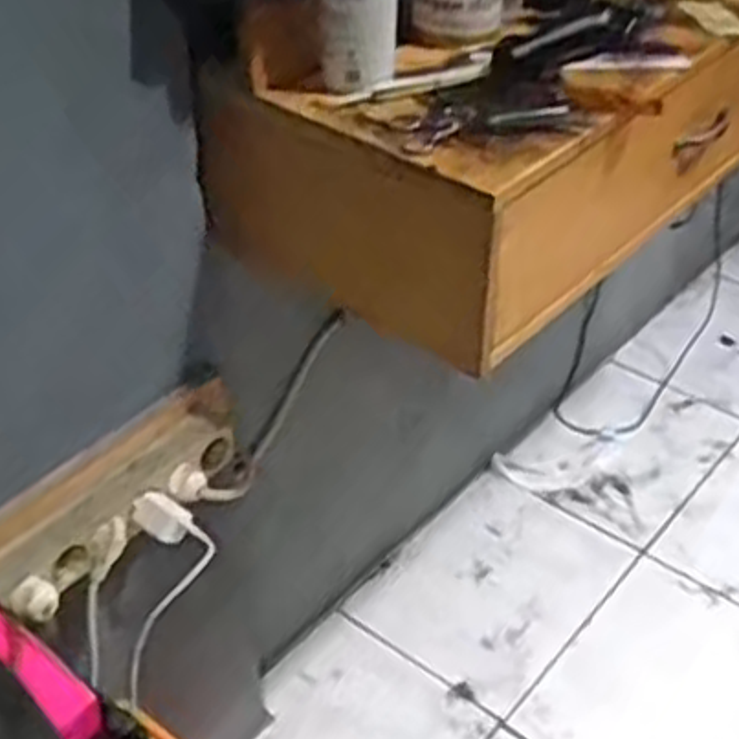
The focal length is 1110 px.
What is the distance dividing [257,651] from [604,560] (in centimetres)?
55.3

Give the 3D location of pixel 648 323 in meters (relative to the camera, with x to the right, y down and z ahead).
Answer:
(0.543, -0.089, 2.166)

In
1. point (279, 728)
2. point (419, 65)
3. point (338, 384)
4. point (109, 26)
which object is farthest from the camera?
point (338, 384)

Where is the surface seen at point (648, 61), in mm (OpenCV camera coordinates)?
(252, -278, 1000)

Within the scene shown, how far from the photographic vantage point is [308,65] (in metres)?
0.939

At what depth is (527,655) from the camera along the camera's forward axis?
158.8cm

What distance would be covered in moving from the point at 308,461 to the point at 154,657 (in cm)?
35.4

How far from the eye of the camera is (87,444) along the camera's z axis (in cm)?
98.1

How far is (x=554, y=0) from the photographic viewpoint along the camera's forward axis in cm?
108.1

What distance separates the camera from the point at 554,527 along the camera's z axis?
1785mm

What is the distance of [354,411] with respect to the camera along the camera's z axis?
170.3cm

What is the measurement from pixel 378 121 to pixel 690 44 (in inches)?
13.13

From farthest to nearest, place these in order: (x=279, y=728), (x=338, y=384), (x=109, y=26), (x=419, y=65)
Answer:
(x=338, y=384) > (x=279, y=728) > (x=419, y=65) > (x=109, y=26)

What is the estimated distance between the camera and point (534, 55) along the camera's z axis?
995mm

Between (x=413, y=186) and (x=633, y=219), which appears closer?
(x=413, y=186)

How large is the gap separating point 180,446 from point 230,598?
1.895ft

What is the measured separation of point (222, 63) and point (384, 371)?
85.2 cm

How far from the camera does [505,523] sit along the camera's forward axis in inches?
70.17

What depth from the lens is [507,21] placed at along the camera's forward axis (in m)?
1.047

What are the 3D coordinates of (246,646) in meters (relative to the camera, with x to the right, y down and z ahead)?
(-0.171, 0.385, 1.556)

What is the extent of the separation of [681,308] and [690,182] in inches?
44.18

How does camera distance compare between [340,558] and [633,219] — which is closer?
[633,219]
